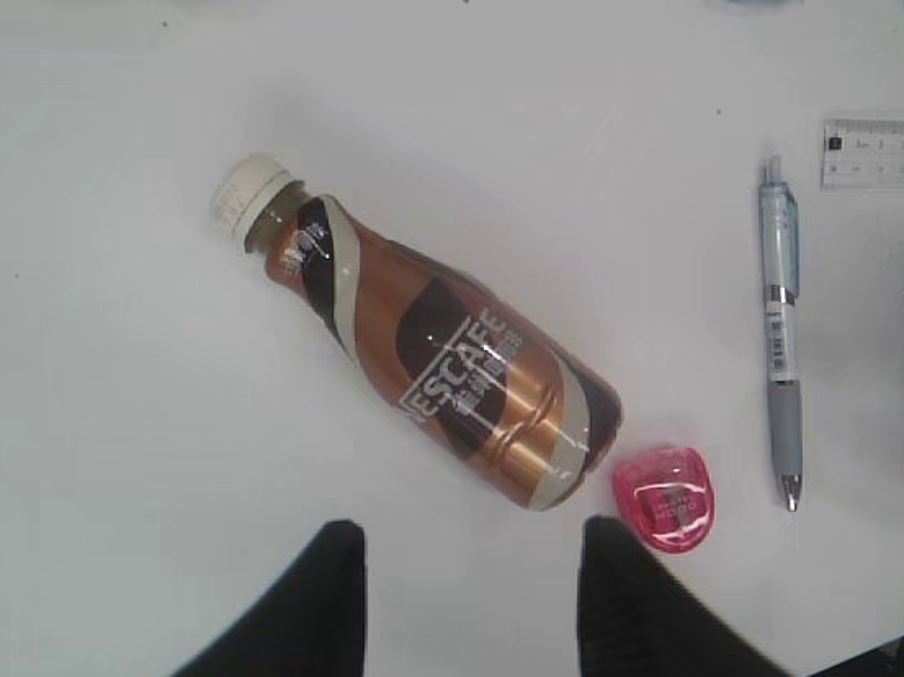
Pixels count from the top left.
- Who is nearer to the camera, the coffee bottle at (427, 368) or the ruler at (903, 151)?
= coffee bottle
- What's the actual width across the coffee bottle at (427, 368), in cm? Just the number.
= 5.0
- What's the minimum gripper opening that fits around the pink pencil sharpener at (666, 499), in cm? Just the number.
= 3.9
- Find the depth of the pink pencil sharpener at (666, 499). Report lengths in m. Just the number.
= 0.326
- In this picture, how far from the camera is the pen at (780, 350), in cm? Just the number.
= 33.9
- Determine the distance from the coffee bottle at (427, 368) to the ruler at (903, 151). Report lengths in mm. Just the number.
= 233
